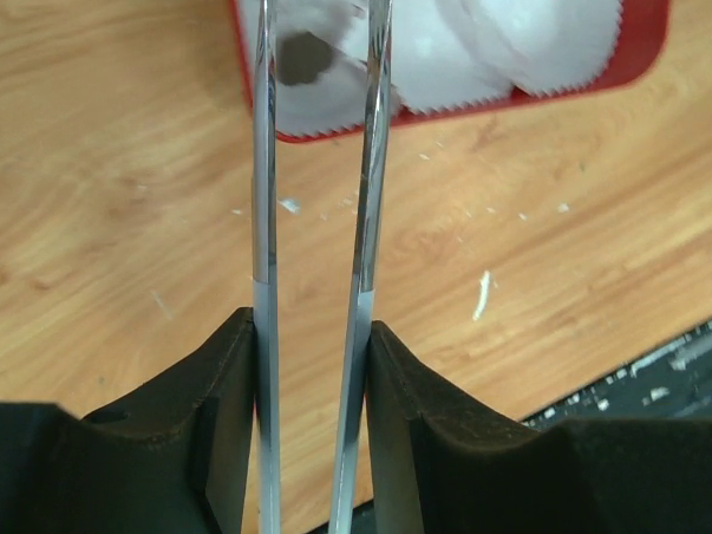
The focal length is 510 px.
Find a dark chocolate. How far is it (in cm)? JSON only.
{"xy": [304, 56], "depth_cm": 23.9}
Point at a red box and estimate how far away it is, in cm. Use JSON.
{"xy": [645, 41], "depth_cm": 22.8}
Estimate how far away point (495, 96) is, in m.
0.250
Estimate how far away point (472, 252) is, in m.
0.310
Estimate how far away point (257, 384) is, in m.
0.131
